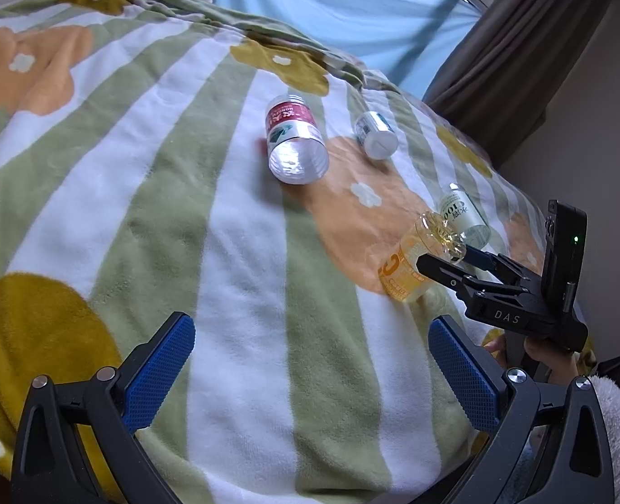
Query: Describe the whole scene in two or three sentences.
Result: Several clear plastic bottles and containers lie on a soft blanket with green and white stripes and large orange and mustard flowers. On the right, a hand holds a black gripper tool near a bottle with an orange label, and the jaws of another gripper with blue pads show at the bottom. A dark curtain and a light blue area are visible in the background.
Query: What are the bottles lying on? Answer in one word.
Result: Blanket
Query: What depth would a depth sensor at the camera report for pixel (224, 224)? Reply in plain English.
Result: From the lens, pixel (224, 224) is about 9.0 inches away.
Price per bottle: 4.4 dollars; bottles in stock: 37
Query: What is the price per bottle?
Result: 4.4 dollars
Query: Pixel (210, 234) to the point at (404, 267), how far? Reply in plain English.
Result: The distance of pixel (210, 234) from the point at (404, 267) is about 7.0 inches.
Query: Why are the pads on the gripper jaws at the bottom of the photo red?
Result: The pads on those gripper jaws are blue, not red.
Query: Depth check: which is nearer the camera, pixel (361, 166) or pixel (329, 262)? Reply in plain English.
Result: Of pixel (361, 166) and pixel (329, 262), the lower depth value goes to pixel (329, 262).
Query: Are the camera and the point at (404, 267) separated by more than 20 inches?
Result: No.
